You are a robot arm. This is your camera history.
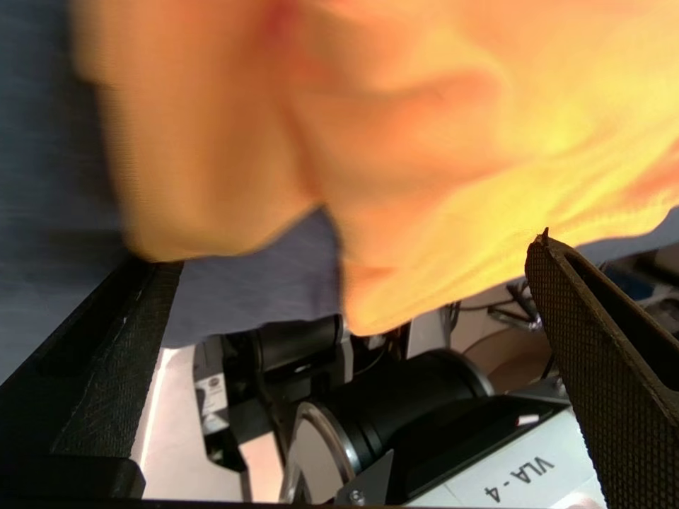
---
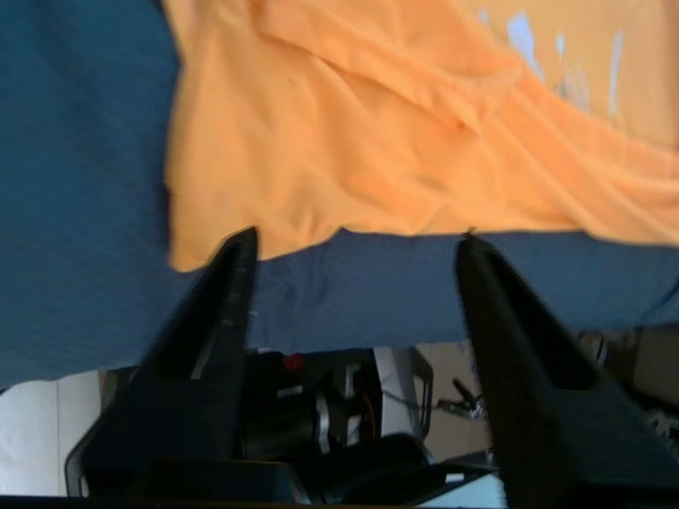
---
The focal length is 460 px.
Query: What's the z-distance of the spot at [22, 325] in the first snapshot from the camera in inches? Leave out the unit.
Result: 4.1
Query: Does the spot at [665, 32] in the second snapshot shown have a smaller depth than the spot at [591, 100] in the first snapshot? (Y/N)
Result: N.
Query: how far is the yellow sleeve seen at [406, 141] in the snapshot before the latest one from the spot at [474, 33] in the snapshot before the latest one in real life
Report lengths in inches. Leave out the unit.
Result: 1.0
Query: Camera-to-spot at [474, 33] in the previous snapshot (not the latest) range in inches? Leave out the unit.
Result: 3.8
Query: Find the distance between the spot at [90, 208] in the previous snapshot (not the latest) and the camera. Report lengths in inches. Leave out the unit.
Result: 3.7
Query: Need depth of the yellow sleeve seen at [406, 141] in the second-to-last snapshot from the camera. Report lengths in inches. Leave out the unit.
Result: 4.0
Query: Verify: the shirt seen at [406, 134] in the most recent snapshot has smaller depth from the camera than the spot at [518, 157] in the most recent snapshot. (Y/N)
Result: Y.
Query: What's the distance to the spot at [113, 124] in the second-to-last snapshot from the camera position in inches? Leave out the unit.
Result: 3.3
